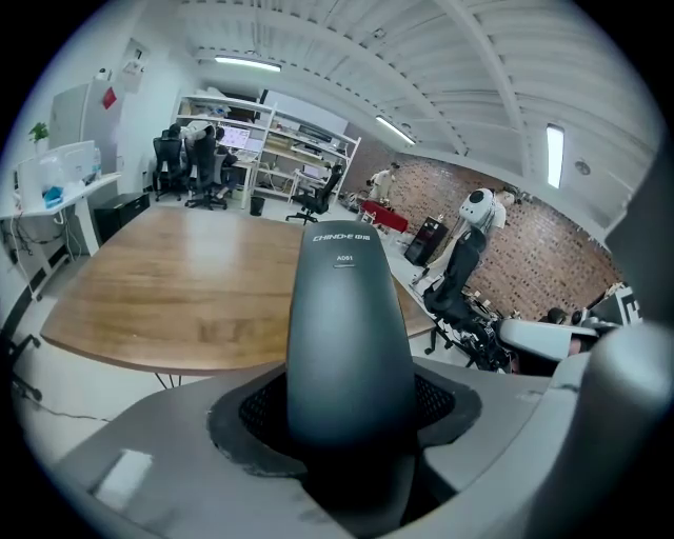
Prompt: Between the point at x=441, y=199 and the point at x=294, y=356, what's the distance?
(a) 58cm (b) 108cm (c) 377cm (d) 202cm
Response: c

Prompt: Estimate the distance from the camera to the point at x=302, y=152.
(a) 258cm (b) 469cm
Response: a

Prompt: The point at x=250, y=145 vs the point at x=421, y=171: is the first one nearer the camera?
(a) No (b) Yes
Response: b

Prompt: Check whether the point at x=294, y=356 lies at a greater depth than the point at x=441, y=199.
(a) No (b) Yes
Response: a

Prompt: What's the camera's distance to the point at x=456, y=221?
(a) 499cm (b) 256cm
Response: b

Prompt: What's the range from the camera to the point at x=285, y=184?
(a) 293cm (b) 147cm
Response: a

